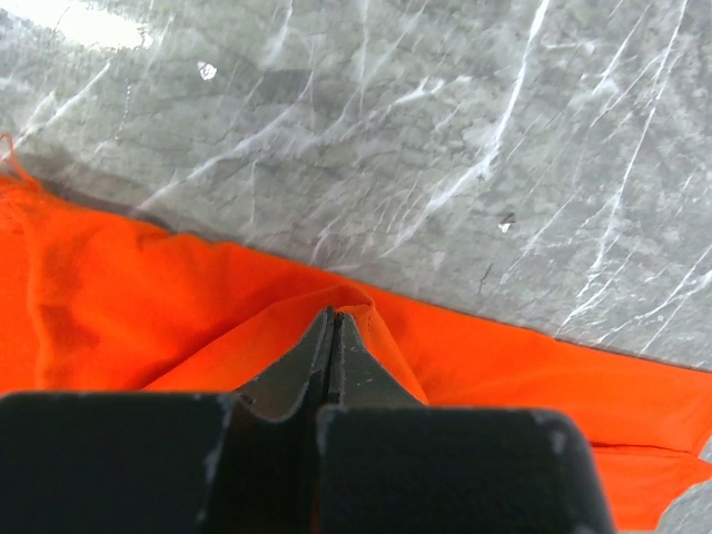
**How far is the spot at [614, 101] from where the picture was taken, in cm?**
25.1 cm

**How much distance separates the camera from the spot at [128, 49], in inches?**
6.2 in

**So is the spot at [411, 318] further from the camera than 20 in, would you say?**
nope

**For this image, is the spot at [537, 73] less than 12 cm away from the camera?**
nope

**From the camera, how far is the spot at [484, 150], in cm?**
23.0 cm

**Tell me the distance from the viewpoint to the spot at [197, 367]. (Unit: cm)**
17.4 cm

